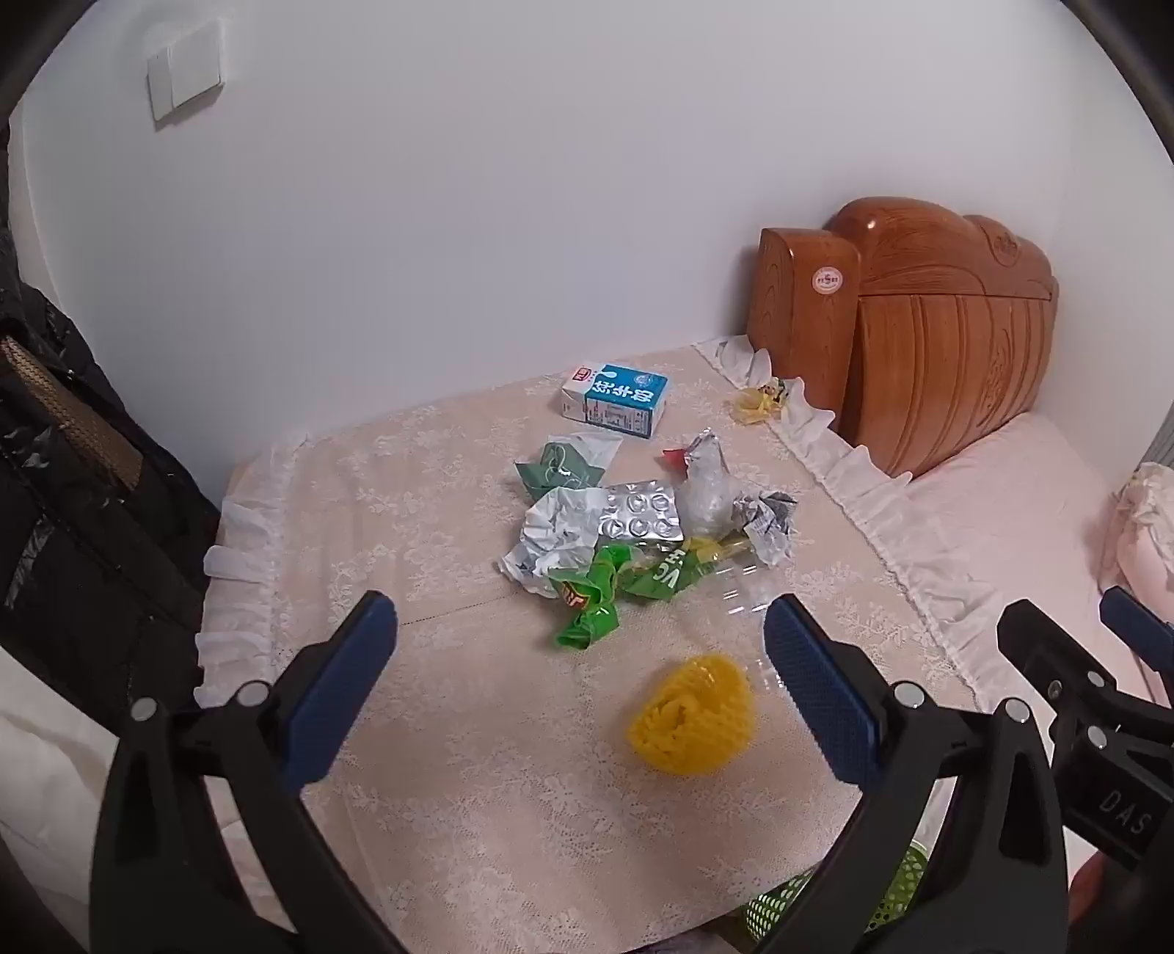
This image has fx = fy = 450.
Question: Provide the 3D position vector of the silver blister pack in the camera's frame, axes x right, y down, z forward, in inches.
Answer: (1.9, 1.1, 14.8)

